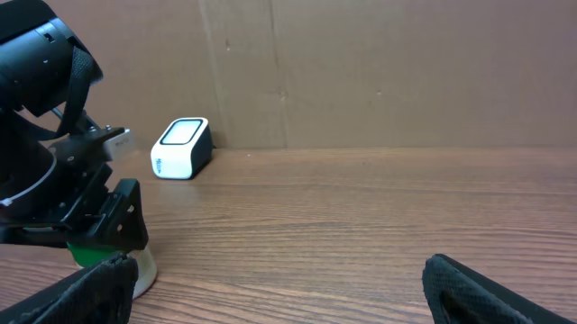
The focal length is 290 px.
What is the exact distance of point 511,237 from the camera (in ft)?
1.129

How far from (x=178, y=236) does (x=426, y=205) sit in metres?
0.357

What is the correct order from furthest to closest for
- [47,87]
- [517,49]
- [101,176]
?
[517,49] > [101,176] > [47,87]

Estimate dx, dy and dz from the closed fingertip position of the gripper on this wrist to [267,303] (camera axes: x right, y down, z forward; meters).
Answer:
(-0.019, 0.112, 0.204)

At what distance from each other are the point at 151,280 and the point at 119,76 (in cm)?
54.4

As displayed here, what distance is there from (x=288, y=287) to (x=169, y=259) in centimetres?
16.2

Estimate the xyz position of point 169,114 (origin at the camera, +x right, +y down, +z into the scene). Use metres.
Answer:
(-0.277, -0.110, 0.698)

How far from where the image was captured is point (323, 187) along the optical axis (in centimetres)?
49.1

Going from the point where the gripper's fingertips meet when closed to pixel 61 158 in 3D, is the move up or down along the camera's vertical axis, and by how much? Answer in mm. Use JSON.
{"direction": "up", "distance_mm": 37}

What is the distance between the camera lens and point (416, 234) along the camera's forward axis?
367 mm

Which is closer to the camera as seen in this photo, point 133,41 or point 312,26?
point 312,26

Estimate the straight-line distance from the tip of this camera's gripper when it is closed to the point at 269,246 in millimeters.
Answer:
292

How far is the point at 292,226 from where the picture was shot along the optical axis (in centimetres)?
40.7

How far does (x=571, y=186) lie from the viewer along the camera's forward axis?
0.418 m

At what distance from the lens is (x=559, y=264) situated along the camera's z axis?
30.3cm

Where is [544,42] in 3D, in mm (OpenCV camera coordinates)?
(417, -191, 468)

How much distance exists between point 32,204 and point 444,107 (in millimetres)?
606

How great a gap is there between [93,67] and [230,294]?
25.1 cm

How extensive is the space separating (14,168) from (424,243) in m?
0.402

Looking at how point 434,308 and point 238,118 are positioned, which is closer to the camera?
point 434,308

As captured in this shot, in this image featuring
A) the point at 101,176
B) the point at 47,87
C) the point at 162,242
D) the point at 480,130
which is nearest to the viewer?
the point at 47,87

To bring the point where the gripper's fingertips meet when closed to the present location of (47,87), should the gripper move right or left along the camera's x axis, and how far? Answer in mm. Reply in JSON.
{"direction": "left", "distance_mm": 172}

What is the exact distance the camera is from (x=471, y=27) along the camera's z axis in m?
0.482

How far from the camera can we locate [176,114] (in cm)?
69.3

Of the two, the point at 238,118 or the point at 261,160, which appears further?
the point at 238,118

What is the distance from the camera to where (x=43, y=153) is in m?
0.232

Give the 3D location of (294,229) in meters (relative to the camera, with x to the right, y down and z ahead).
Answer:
(0.012, 0.094, 0.401)
